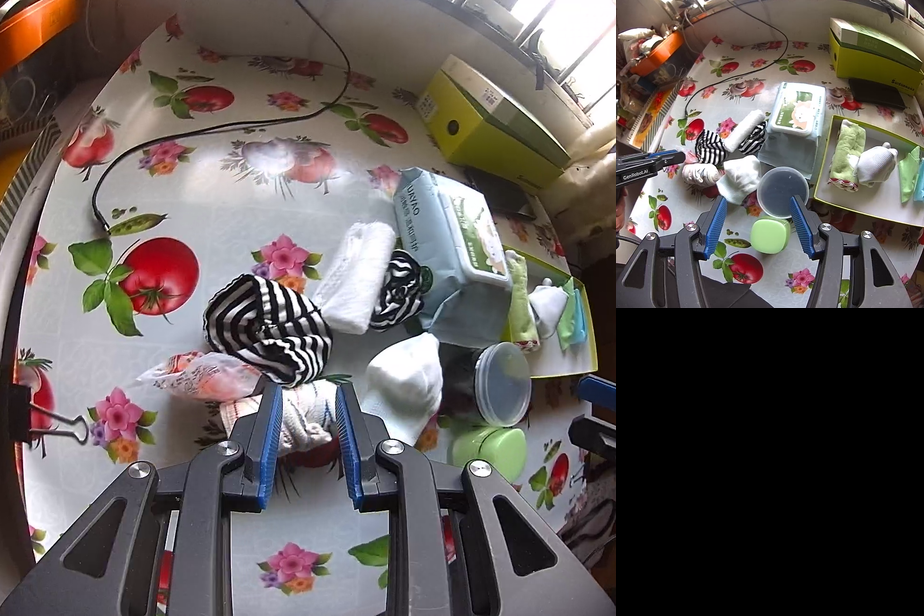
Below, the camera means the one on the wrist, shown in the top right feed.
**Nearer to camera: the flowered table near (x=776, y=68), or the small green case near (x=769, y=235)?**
small green case

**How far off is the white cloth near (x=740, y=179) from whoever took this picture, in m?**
0.233

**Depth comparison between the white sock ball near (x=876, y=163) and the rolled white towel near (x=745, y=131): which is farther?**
rolled white towel

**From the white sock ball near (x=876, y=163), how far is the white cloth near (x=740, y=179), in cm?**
21.7

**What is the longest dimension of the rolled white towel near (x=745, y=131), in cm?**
10.5

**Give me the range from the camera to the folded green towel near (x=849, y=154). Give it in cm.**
19.7

